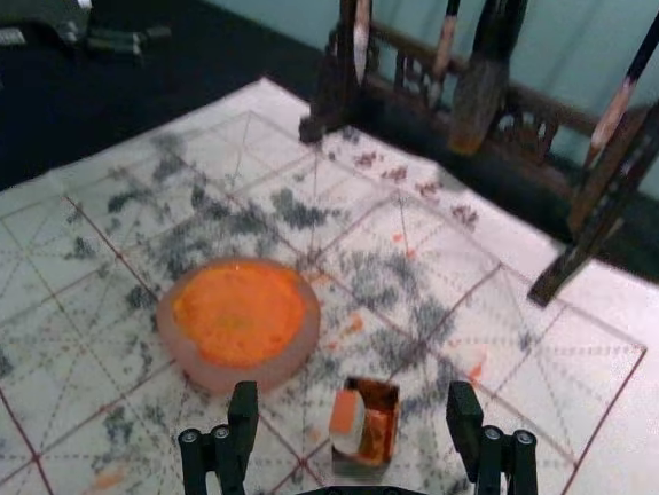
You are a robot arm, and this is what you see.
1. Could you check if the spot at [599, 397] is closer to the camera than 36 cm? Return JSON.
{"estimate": true}
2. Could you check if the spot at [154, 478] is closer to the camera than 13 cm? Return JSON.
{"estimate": false}
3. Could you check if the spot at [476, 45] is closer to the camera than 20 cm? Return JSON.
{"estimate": false}
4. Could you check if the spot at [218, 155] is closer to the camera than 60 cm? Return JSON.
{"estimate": true}
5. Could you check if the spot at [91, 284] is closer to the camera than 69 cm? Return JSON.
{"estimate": true}
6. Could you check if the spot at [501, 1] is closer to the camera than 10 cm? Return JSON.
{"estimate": false}
